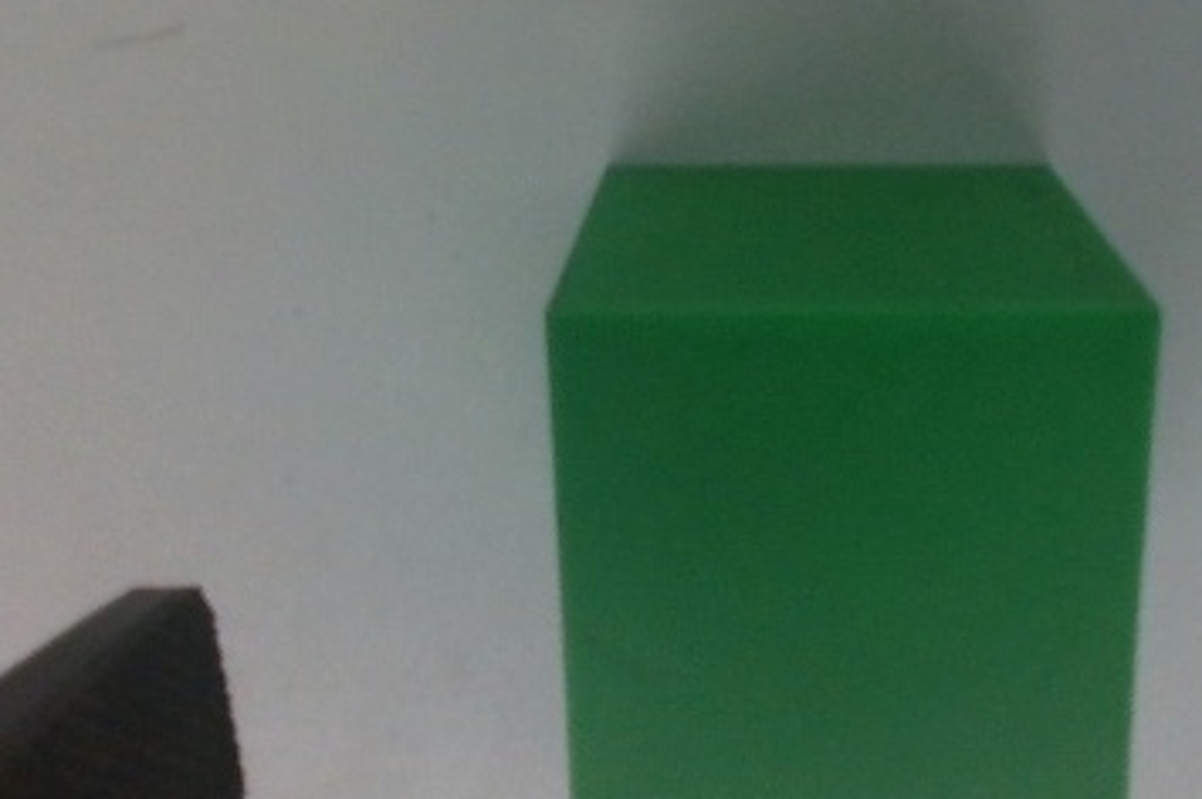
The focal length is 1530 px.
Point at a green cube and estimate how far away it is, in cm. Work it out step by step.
Location: (854, 502)
Endpoints: (556, 501), (1146, 501)
Span in the image = 1146 − 556 = 590 px
True span ≈ 5.1 cm
Depth = focal length × true span / span in the image = 1530 × 5.1 / 590 = 13.2 cm
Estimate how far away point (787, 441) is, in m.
0.130
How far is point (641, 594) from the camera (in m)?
0.134
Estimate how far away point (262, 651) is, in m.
0.188
